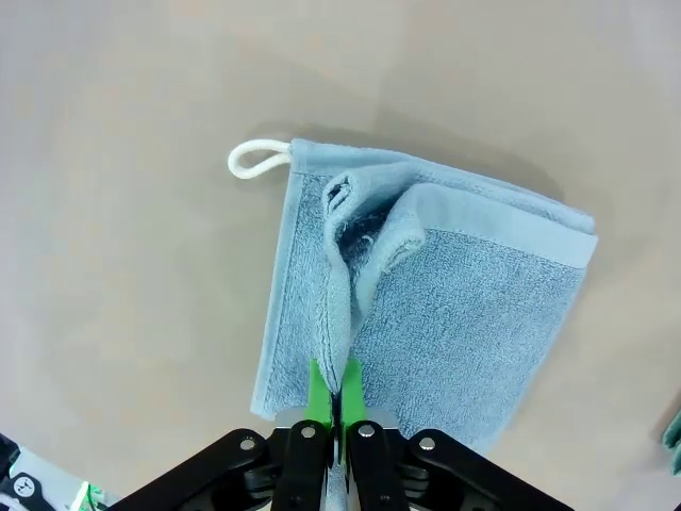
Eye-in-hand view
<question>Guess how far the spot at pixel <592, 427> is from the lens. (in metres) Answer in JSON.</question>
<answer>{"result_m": 0.262}</answer>
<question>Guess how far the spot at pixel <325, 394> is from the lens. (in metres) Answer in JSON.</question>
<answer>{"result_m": 0.121}</answer>
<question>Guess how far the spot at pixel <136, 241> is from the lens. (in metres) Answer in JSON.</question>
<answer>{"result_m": 0.210}</answer>
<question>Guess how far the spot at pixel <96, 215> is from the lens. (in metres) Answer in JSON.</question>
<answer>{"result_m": 0.205}</answer>
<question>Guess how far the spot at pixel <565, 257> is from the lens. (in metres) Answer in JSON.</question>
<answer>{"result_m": 0.159}</answer>
